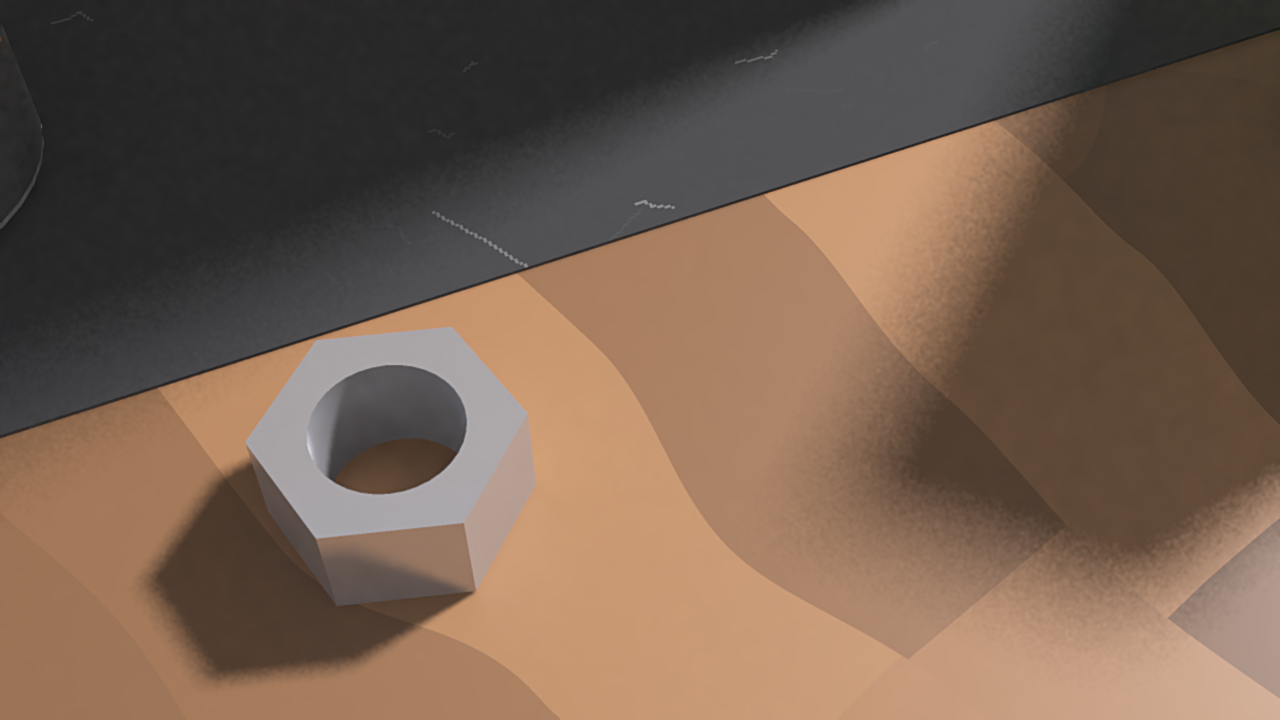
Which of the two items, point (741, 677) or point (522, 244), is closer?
point (741, 677)

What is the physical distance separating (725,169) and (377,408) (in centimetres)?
7.3

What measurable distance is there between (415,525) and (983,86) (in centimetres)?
12.9

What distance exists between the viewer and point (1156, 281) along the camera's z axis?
26.2 cm

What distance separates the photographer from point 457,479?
0.724ft

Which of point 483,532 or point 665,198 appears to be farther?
point 665,198

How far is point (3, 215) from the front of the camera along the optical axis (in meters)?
0.265

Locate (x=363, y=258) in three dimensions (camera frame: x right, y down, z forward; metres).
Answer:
(-0.043, -0.016, 0.266)

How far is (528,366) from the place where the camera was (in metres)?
0.254

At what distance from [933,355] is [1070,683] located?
2.16 inches

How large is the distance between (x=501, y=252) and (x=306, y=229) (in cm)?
3.1

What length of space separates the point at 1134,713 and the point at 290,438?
0.114m

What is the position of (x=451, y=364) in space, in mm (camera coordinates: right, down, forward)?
(-25, 1, 232)

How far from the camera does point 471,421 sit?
22.6cm

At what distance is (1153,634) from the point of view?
224mm

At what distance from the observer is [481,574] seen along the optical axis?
0.754 ft

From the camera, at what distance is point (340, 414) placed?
23.5cm

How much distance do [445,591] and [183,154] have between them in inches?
3.77

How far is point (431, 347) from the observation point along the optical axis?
23.4 centimetres

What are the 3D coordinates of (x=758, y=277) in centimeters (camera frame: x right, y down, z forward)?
(1.8, -1.3, 26.3)
